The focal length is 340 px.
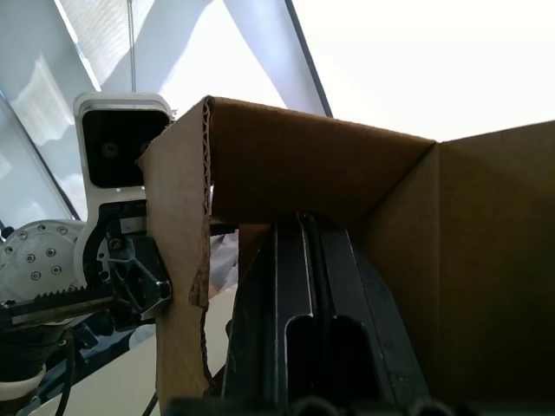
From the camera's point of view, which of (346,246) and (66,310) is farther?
(66,310)

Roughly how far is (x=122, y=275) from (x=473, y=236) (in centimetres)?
13.3

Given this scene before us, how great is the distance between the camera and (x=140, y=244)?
130mm

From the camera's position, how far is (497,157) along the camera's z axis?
3.17 inches

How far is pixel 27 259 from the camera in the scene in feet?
0.684

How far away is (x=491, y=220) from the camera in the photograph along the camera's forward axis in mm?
83

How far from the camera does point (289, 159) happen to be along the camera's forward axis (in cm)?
8.5

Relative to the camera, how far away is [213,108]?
71mm

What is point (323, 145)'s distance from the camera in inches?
3.31

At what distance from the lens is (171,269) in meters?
0.107

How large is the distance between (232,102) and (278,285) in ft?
0.126

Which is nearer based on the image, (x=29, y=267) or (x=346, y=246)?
(x=346, y=246)

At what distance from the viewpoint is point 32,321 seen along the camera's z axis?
0.141 m

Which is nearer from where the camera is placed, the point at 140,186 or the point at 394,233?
the point at 394,233

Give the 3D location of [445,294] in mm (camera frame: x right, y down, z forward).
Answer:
(45, 23, 91)

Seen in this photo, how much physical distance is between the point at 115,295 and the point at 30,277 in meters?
0.094

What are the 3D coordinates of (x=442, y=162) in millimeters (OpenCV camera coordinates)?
(44, -12, 91)

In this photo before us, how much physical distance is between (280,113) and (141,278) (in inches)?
3.26

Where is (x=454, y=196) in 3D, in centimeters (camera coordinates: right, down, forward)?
(4.6, -0.3, 8.8)

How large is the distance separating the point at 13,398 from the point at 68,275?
0.100 metres

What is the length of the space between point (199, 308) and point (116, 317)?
0.350ft

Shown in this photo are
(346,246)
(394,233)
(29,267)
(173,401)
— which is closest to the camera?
(173,401)

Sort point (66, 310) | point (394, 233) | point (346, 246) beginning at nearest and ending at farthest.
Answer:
point (346, 246), point (394, 233), point (66, 310)
